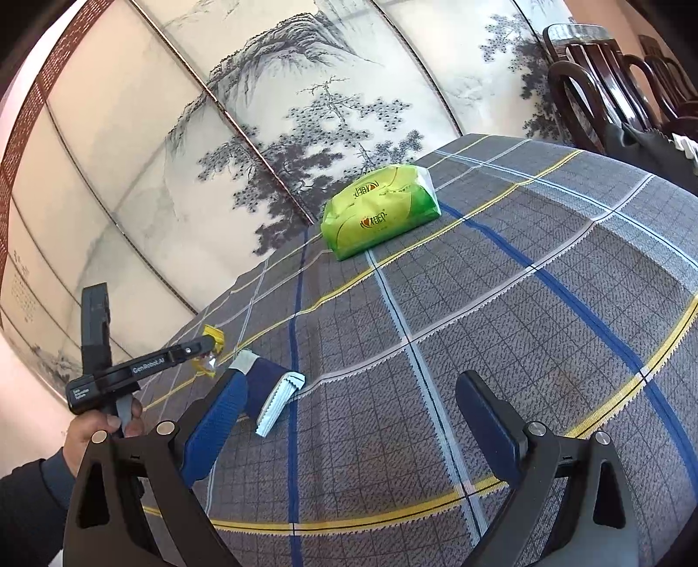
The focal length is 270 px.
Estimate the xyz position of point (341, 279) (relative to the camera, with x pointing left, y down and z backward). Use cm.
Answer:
(0.9, -1.7, -29.3)

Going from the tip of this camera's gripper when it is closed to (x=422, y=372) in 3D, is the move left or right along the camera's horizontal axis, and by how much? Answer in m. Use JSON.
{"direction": "right", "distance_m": 0.043}

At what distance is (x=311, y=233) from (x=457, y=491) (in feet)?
1.57

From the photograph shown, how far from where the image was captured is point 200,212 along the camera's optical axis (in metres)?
0.62

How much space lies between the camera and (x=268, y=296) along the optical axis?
0.39 metres

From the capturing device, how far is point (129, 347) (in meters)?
0.84

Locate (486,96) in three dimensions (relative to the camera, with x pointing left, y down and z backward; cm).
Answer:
(-39.7, -58.3, -54.8)

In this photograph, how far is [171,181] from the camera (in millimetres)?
556

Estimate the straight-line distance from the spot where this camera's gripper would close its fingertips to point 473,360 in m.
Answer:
0.07

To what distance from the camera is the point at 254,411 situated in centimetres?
19.5

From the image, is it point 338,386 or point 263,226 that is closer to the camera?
point 338,386

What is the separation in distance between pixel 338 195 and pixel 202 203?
19.32 inches

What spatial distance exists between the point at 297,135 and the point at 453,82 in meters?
0.46

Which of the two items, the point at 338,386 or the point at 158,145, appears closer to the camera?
the point at 338,386

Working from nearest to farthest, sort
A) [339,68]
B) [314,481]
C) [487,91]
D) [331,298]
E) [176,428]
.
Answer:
[176,428], [314,481], [331,298], [339,68], [487,91]

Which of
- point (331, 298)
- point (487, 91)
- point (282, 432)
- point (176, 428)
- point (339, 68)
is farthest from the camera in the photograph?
point (487, 91)

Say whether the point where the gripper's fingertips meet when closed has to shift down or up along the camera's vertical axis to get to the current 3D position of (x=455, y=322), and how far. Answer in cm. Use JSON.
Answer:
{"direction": "up", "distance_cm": 1.9}

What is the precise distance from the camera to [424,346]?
170 millimetres

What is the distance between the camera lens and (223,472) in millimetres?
179

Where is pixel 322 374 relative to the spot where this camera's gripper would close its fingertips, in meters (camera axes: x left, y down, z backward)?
(0.023, 0.025, -0.071)

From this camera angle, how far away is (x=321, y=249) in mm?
393

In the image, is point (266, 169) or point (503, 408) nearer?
point (503, 408)

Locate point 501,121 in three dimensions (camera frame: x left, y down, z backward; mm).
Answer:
(-460, -527, -593)

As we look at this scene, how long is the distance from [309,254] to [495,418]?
375 millimetres

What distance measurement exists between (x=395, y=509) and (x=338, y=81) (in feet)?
2.45

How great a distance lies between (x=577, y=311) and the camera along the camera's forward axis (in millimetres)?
114

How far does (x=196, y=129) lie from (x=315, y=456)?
0.72 m
